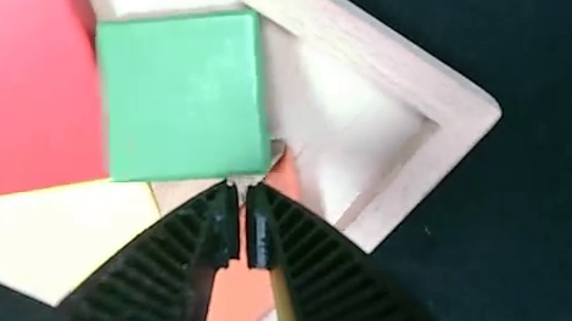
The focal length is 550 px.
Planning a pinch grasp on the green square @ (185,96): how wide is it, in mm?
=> 38
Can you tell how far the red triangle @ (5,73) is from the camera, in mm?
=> 129
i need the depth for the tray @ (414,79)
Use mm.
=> 127
